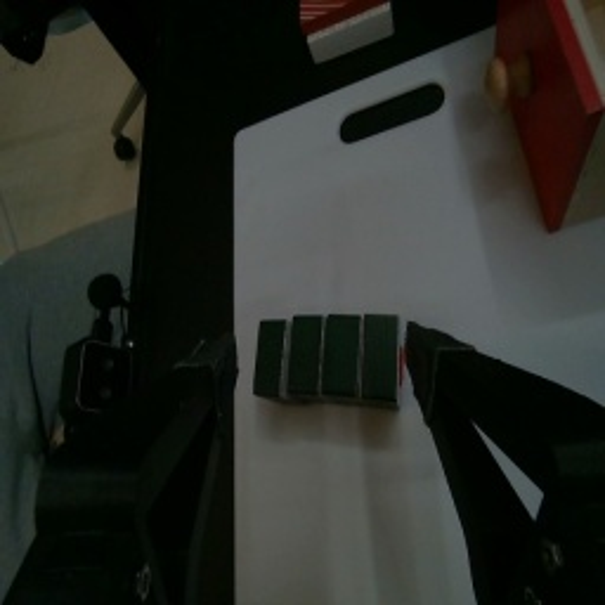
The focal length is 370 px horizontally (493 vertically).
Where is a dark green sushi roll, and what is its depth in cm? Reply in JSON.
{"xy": [332, 360], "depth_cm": 20.7}
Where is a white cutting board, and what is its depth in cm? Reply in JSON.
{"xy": [355, 213], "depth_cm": 25.9}
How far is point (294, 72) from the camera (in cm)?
30.7
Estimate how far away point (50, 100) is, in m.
1.590
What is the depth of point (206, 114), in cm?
33.2
